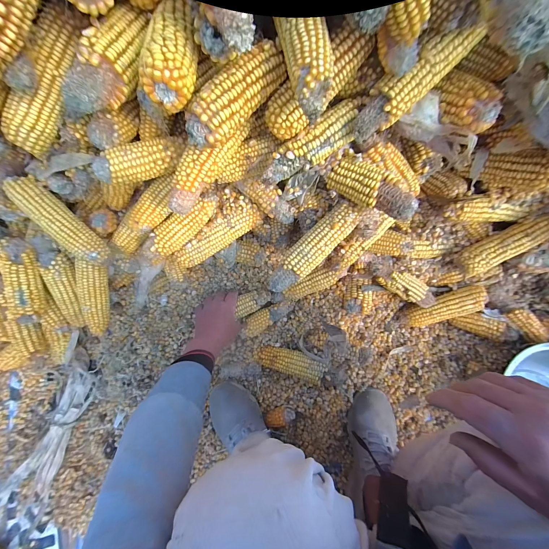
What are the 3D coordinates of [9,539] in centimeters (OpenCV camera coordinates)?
(-56.7, 56.8, 53.4)

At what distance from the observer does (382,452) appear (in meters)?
0.462

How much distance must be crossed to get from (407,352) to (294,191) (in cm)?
42.0

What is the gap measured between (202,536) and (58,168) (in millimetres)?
473

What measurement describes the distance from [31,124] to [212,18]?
264 millimetres

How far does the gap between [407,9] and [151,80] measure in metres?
0.237

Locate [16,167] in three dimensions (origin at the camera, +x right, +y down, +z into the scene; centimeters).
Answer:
(-42.8, -17.8, 41.4)

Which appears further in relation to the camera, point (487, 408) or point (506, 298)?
point (506, 298)

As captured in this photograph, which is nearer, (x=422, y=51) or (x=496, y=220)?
(x=422, y=51)

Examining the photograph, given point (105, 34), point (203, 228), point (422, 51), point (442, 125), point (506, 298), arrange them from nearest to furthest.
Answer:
point (105, 34) → point (422, 51) → point (442, 125) → point (203, 228) → point (506, 298)

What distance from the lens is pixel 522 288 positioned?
0.561 m

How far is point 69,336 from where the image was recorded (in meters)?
0.545

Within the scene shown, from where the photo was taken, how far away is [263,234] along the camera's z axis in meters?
0.485

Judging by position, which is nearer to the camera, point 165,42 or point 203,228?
point 165,42

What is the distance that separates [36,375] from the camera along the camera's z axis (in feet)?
1.905

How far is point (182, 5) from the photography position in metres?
0.253

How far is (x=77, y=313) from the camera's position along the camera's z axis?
480 millimetres

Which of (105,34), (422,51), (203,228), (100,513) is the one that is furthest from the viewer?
(203,228)

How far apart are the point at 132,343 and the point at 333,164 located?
1.777 ft

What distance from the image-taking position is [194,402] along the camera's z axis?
1.116 ft

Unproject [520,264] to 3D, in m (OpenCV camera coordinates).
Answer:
(0.478, -0.019, 0.484)

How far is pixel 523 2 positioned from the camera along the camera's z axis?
7.27 inches

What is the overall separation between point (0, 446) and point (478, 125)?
41.82 inches
